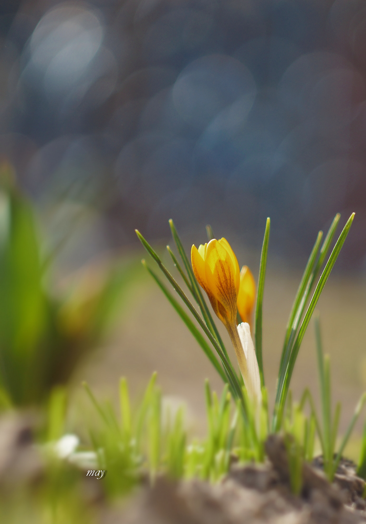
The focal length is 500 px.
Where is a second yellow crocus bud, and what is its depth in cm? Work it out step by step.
Location: (246, 295)
Edge pixels: (246, 265), (246, 321)
Size in the image = 321 - 265 = 56 px
Actual size ≈ 2.3 cm
Depth = focal length · actual size / size in the image = 500 · 2.3 / 56 = 20.5 cm
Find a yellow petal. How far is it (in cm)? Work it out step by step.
Location: (221, 276)
Edge pixels: (213, 239), (231, 319)
Size in the image = √((231 - 213)² + (319 - 239)²) = 82 px
Actual size ≈ 2.9 cm
Depth = focal length · actual size / size in the image = 500 · 2.9 / 82 = 17.7 cm
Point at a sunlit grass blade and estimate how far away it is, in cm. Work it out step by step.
Location: (306, 319)
Edge pixels: (275, 426), (352, 213)
Size in the image = √((352 - 275)² + (426 - 213)²) = 226 px
Actual size ≈ 8.1 cm
Depth = focal length · actual size / size in the image = 500 · 8.1 / 226 = 17.9 cm
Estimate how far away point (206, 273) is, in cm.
17.6
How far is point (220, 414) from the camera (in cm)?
17.3
